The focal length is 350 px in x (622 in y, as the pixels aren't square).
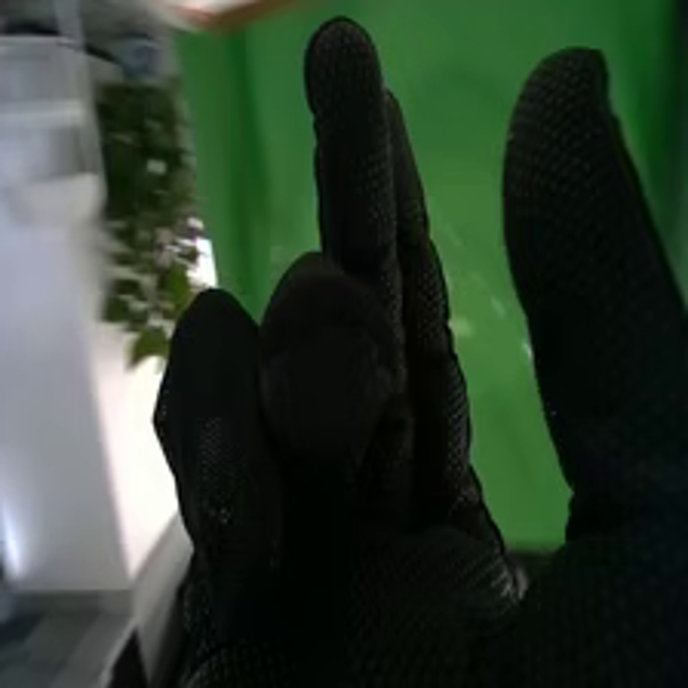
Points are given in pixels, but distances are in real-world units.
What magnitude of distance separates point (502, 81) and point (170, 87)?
2.35 metres

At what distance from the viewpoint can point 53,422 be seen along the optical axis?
2.36 m

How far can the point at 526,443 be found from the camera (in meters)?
1.28

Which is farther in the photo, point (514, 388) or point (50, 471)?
point (50, 471)

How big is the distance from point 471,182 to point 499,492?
66.4 centimetres

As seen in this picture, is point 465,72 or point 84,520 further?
point 84,520

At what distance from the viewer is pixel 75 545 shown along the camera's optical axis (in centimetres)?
249.0

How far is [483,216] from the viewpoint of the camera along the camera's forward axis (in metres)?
1.19

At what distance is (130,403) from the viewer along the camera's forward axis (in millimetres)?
2617

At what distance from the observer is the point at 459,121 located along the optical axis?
3.801ft

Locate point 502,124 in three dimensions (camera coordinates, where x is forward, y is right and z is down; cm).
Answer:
(115.2, 51.6, -40.8)

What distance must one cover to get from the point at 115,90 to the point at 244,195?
1790 mm

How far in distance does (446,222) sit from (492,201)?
0.522ft

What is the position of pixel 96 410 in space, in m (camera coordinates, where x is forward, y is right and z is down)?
(2.345, -1.709, 0.263)

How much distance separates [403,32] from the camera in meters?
1.14

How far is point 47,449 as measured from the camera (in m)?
2.39

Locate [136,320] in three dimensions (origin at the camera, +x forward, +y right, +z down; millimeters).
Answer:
(2607, -1593, -88)

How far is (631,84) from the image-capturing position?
1091mm

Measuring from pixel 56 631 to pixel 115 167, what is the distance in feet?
6.22

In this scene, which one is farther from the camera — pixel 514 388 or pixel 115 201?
pixel 115 201

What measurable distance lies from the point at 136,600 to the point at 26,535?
824mm
